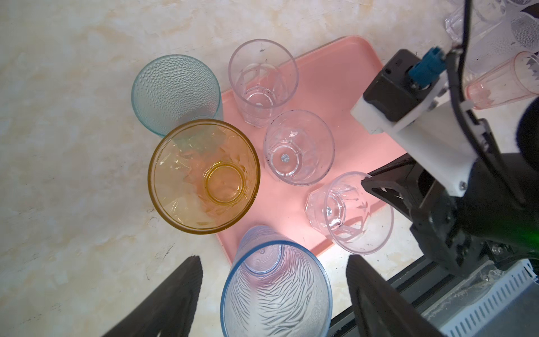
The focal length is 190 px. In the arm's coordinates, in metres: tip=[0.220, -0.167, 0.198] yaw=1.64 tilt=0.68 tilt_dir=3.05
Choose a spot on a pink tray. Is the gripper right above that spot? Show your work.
Pink tray: pixel (339, 68)
Spot straight below the gripper: (254, 225)
Gap right in the image ~ 0.152 m
Gap up in the image ~ 0.253 m
Image right, in the arm's axes = (cos(yaw), sin(yaw)) = (cos(1.64), sin(1.64)) = (-0.069, 0.998)
Image up, in the arm's axes = (-sin(yaw), cos(yaw)) = (-0.998, -0.069)
Move = gap right * image right + gap up * image up = 0.152 * (-0.069, 0.998) + 0.253 * (-0.998, -0.069) = (-0.263, 0.134) m
New position = tip + move = (0.220, -0.167) + (-0.263, 0.134) = (-0.043, -0.033) m
Distance to move = sqrt((-0.263)**2 + 0.134**2) = 0.295 m
Lined up (within 0.02 m)? 0.295 >= 0.02, so no
